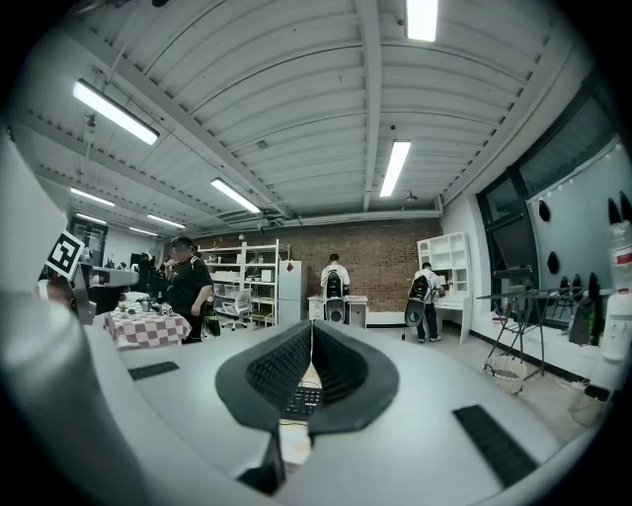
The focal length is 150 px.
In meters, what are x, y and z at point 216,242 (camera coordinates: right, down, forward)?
(-3.376, -0.213, 4.624)

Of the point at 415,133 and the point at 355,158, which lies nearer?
the point at 415,133

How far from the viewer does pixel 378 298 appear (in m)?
3.21

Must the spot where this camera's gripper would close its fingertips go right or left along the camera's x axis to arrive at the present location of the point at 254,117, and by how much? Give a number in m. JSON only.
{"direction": "left", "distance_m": 0.686}

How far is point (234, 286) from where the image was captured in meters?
3.47

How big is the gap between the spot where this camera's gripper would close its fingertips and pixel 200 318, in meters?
1.81

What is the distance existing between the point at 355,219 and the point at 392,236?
3.300 feet

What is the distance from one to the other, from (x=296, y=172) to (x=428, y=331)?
365.4 centimetres

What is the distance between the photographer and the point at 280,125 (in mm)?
1469

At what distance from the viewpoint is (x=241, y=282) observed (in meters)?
3.46

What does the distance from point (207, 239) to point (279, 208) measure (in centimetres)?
346.8

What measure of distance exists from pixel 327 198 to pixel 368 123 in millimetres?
2004

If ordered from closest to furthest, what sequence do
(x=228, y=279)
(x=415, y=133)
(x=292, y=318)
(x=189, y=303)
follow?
(x=189, y=303)
(x=415, y=133)
(x=292, y=318)
(x=228, y=279)

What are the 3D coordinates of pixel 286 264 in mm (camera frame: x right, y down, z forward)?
(-612, 343, 3246)

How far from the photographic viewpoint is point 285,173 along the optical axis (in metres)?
2.41

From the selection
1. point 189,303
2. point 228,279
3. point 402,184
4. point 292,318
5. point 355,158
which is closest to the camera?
point 189,303

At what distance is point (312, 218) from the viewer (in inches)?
138.47

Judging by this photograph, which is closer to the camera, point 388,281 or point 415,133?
point 415,133

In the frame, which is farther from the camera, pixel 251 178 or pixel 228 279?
pixel 228 279

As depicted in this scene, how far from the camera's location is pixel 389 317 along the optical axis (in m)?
3.06

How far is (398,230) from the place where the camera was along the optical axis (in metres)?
3.36

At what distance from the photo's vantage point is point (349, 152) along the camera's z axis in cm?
192.3

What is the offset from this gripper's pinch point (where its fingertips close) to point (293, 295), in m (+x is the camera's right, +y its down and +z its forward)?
(-0.438, 0.953, 2.979)

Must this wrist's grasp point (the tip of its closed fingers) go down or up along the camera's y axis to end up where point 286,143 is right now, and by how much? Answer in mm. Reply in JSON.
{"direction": "up", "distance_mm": 1477}

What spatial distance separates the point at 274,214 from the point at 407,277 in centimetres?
363.7

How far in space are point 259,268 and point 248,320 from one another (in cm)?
141.2

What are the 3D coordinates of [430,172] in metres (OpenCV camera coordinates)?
(2.056, -1.361, 2.102)
